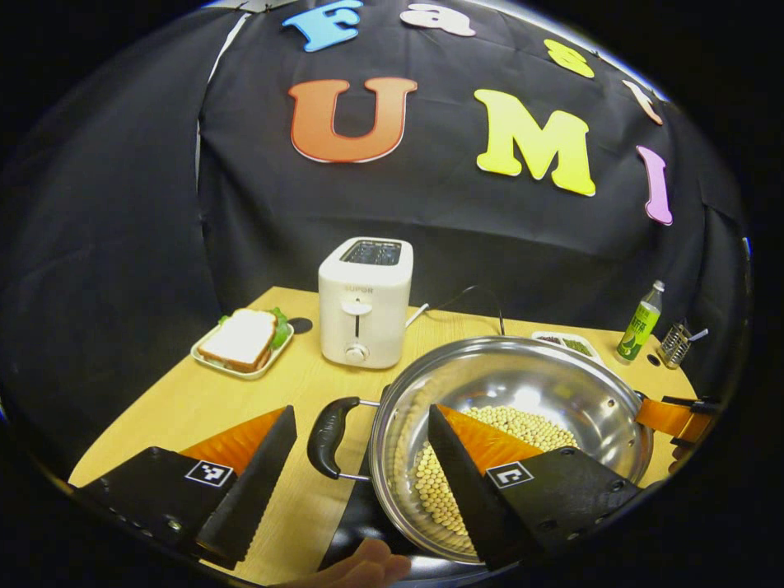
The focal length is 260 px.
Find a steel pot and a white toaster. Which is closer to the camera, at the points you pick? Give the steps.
Steel pot: at (520, 373), depth ≈ 26.2 cm
White toaster: at (366, 270), depth ≈ 33.2 cm
Comparison: 26.2 < 33.2
Closer to the camera: steel pot
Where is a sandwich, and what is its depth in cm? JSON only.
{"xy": [238, 348], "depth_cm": 33.7}
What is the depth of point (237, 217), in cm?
63.4
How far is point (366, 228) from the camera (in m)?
0.609
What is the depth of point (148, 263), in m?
0.477
